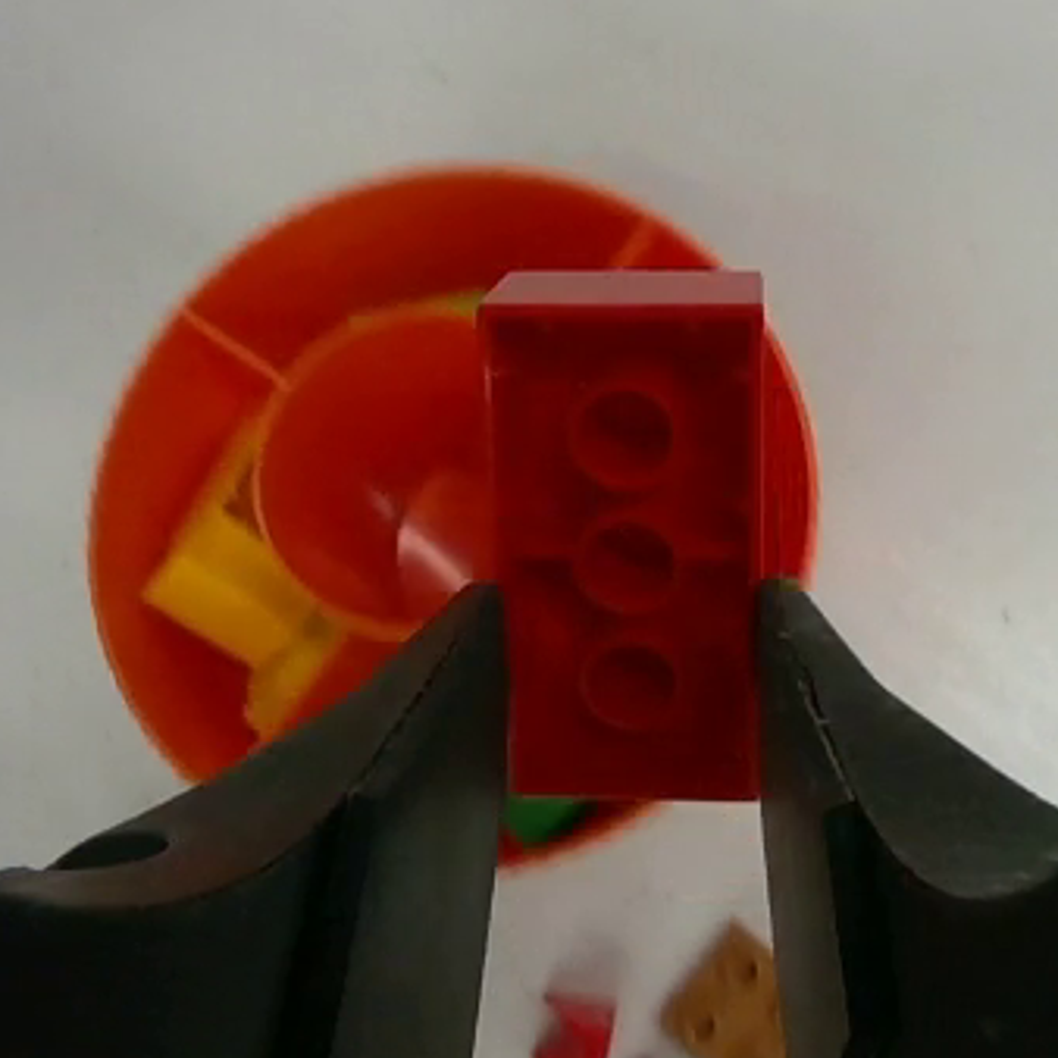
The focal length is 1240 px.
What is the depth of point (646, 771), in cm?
15.1
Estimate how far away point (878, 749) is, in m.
0.09
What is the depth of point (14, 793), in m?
0.33
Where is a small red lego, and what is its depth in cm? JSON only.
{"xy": [621, 370], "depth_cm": 13.5}
